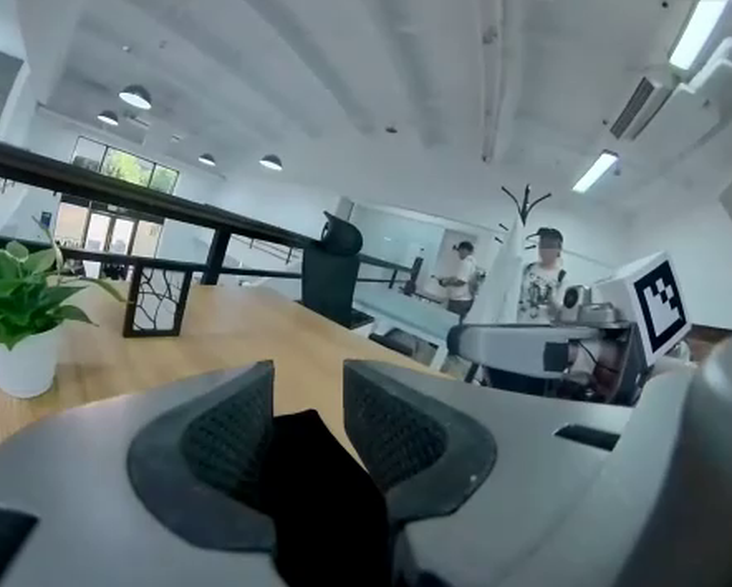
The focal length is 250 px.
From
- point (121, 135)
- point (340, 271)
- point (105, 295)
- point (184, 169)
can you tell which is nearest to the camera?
point (105, 295)

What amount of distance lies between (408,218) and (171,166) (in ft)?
19.452

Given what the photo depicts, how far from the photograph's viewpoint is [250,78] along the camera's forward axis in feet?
9.763

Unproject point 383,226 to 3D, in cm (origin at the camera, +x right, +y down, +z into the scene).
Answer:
(40.5, -143.3, 533.8)

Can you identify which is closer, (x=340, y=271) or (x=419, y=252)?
(x=340, y=271)

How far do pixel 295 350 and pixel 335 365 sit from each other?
101 mm

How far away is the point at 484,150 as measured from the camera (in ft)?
12.718

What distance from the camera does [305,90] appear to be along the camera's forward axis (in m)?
3.356

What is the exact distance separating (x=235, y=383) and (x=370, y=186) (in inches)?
213.36

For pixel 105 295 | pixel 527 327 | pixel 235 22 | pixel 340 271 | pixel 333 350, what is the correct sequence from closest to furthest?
pixel 527 327 < pixel 105 295 < pixel 333 350 < pixel 340 271 < pixel 235 22

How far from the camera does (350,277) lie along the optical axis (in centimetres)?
130.6

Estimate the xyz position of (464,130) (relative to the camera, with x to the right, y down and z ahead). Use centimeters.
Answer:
(181.3, -265.4, 370.0)

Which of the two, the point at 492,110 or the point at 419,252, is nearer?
the point at 492,110

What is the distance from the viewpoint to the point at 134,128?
10.523 ft

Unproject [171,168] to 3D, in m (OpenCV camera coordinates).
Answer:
(-4.763, -3.004, 4.451)

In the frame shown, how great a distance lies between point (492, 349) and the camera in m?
0.179

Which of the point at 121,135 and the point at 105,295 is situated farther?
the point at 121,135

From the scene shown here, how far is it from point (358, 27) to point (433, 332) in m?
3.393

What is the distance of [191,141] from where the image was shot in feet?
14.571

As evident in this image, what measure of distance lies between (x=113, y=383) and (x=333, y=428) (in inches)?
12.97

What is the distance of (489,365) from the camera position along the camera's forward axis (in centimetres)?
18.3

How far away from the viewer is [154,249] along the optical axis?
4.536m

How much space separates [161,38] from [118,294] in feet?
15.457
